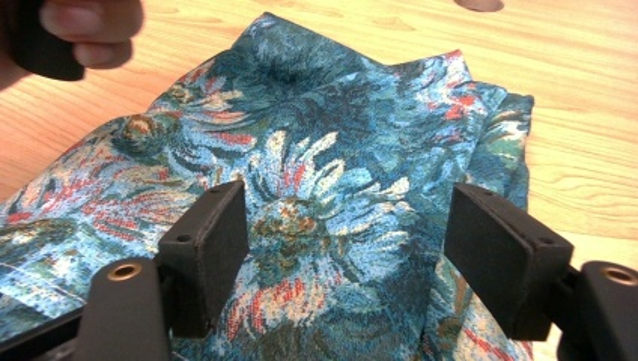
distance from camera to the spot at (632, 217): 165 millimeters.
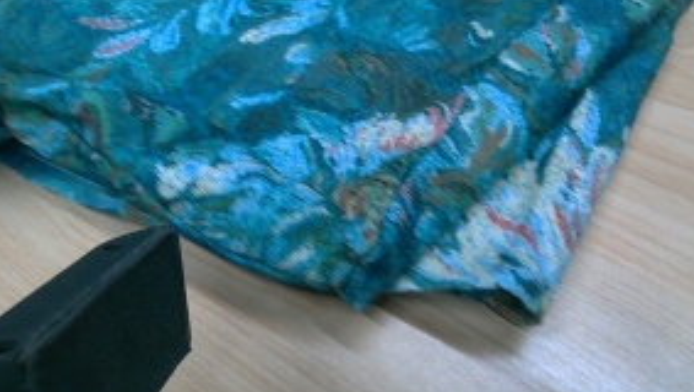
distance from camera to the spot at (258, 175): 122 millimeters.
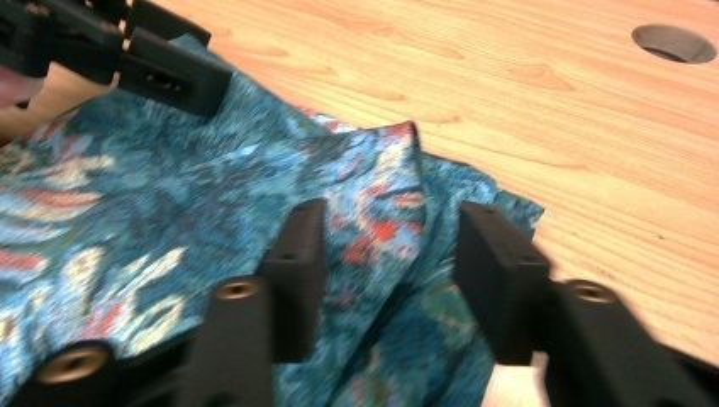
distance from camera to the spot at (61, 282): 122 millimeters.
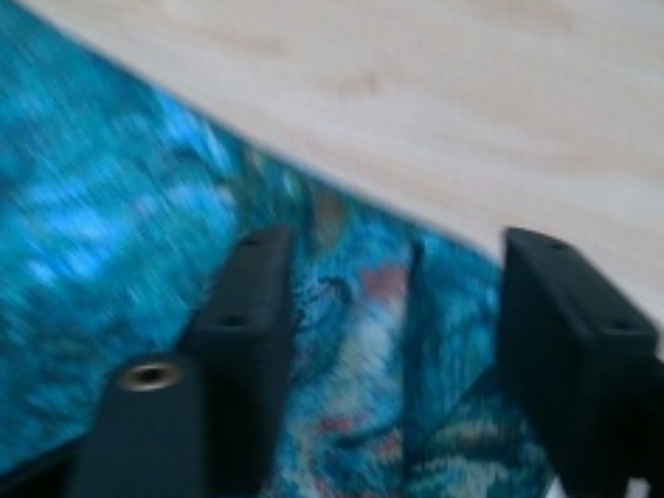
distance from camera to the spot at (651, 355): 68 millimeters.
